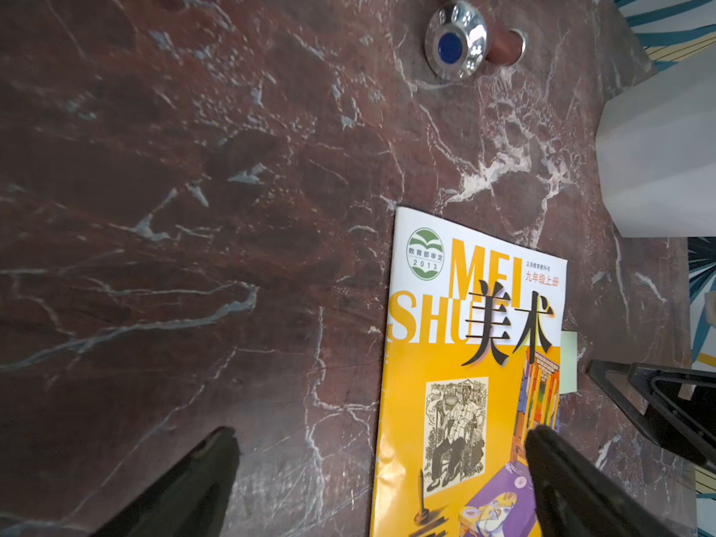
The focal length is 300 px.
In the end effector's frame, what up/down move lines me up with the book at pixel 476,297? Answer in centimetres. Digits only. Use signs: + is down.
2.5
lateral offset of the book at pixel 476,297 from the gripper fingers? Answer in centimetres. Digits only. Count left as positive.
-6.6
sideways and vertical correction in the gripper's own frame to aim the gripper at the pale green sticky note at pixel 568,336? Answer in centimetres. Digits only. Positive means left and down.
-17.4, 9.2
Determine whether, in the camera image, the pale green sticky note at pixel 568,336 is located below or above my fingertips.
above
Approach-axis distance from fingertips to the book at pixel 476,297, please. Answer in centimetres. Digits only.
11.6
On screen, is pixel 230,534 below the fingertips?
yes
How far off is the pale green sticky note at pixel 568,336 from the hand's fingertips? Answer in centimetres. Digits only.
25.4
